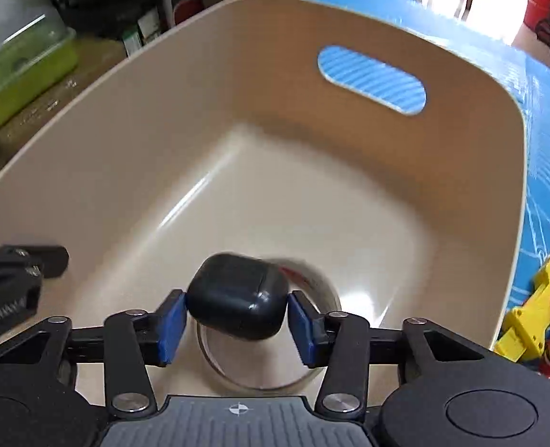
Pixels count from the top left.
By what amount is the beige plastic bin near (90, 95) deeper than the black earbud case near (236, 297) (cm)? Number only. 2.7
Please tell me the depth of the surface at (8, 142) as seen from the camera. I need it in cm. Number only. 59.4
the camera and the surface at (8, 101) less than 40 cm apart? (yes/no) No.
Which is farther out, the surface at (394, 427) or the surface at (86, 37)? surface at (86, 37)
